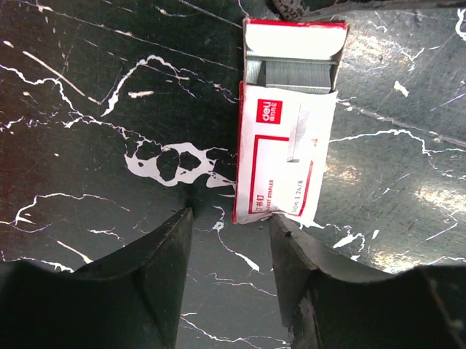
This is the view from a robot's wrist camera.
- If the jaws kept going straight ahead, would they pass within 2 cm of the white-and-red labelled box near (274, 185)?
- Nope
